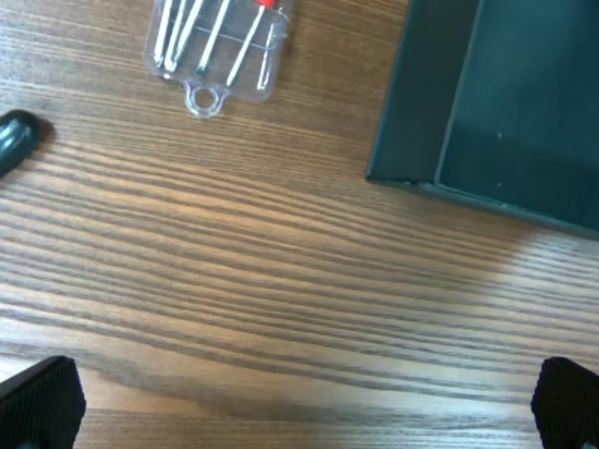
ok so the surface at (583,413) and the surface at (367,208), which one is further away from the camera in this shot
I think the surface at (367,208).
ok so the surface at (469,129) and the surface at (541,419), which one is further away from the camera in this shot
I think the surface at (469,129).
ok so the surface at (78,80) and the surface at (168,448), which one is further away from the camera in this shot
I think the surface at (168,448).
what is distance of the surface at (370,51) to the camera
The camera is 29.9 cm from the surface at (370,51).
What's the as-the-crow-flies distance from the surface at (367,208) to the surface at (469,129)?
Looks like 8.9 cm.
